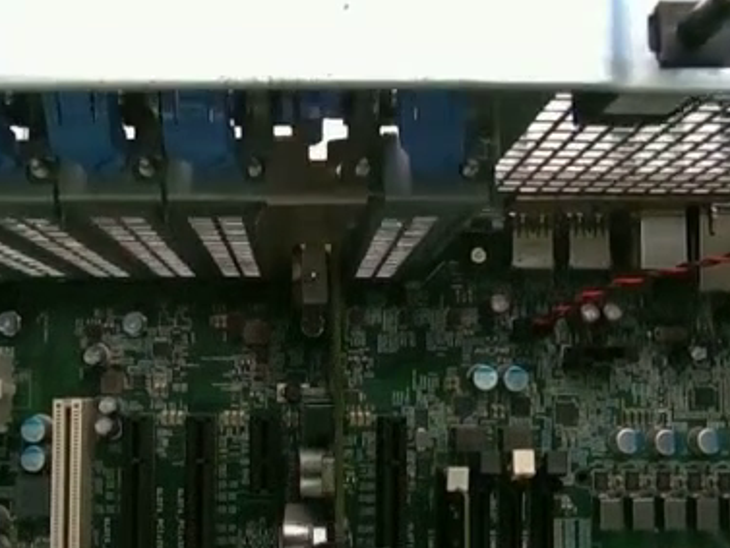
Q: Under 0.1 meters from the camera, pixel x=448, y=498? True or false?
A: False.
Q: What's the distance to pixel x=30, y=262 from the camera position (meters)? Leave out the unit.
A: 0.21
Q: camera to pixel x=237, y=0 distance pls
(Unit: meters) Leave out the unit.
A: 0.11
